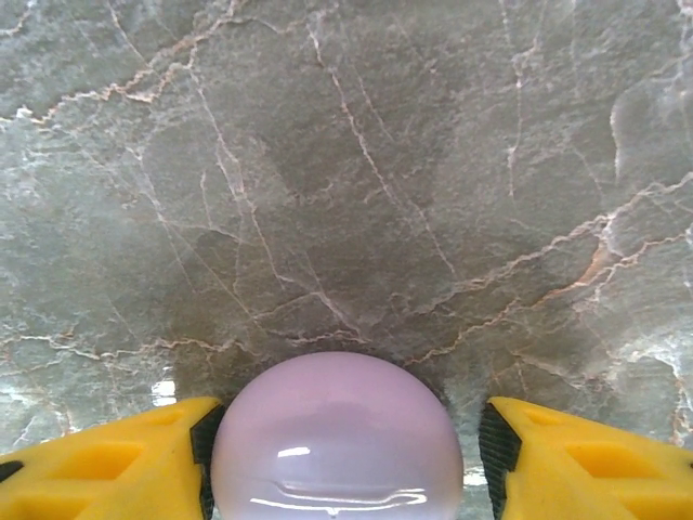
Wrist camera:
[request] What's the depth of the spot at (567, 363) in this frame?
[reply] 3.4 in.
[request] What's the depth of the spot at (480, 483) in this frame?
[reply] 3.9 in.
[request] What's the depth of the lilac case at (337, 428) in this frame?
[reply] 2.9 in.
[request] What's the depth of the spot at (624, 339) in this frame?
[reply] 3.4 in.
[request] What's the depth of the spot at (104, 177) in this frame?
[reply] 3.1 in.
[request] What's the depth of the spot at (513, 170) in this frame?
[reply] 2.9 in.
